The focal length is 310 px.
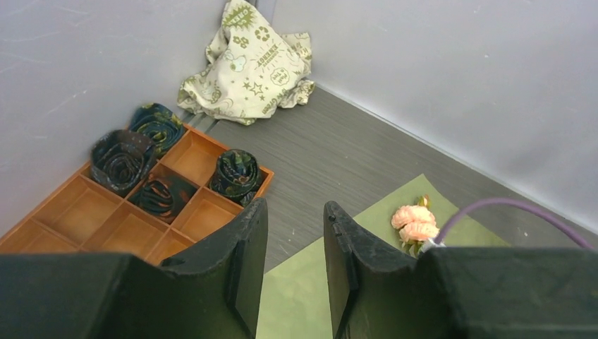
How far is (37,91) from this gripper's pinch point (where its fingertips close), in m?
0.38

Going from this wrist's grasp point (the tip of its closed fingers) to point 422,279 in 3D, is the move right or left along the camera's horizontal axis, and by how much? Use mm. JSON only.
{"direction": "right", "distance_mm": 18}

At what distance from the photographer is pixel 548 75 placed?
1.793ft

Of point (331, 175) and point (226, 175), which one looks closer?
point (226, 175)

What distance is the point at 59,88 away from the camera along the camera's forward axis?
37.1cm

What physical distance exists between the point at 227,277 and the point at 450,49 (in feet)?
2.15

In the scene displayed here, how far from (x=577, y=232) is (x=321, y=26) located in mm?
761

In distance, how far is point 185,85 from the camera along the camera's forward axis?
60.4cm

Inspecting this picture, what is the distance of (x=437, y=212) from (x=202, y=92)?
55.1 centimetres

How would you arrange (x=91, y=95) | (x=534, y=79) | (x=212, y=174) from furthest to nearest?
(x=534, y=79)
(x=212, y=174)
(x=91, y=95)

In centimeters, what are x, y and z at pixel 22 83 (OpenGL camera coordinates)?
(-30.0, 9.5, -32.7)

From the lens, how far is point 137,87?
49.9 cm

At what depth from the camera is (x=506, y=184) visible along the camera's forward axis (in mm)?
732

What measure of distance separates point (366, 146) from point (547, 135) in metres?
0.37

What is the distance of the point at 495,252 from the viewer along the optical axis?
0.03 m

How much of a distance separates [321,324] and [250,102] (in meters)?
0.41

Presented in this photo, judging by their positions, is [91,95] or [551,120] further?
[551,120]

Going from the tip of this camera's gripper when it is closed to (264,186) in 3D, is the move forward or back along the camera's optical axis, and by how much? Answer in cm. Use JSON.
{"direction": "forward", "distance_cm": 37.5}

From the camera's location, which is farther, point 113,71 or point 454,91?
point 454,91

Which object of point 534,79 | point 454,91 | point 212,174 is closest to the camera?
point 212,174

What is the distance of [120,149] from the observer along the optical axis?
1.623 feet

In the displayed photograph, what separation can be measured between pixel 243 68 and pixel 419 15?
34.6cm

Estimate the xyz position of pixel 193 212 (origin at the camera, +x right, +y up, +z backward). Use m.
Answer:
(-0.179, -0.070, -0.517)

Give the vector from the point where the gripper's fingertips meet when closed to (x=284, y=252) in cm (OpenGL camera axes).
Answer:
(-2.2, -12.1, -37.5)

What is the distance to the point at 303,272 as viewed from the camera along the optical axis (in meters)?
0.51

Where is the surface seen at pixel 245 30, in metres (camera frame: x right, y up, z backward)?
(-0.107, 0.281, -0.606)

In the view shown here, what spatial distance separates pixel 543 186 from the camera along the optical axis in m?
0.71
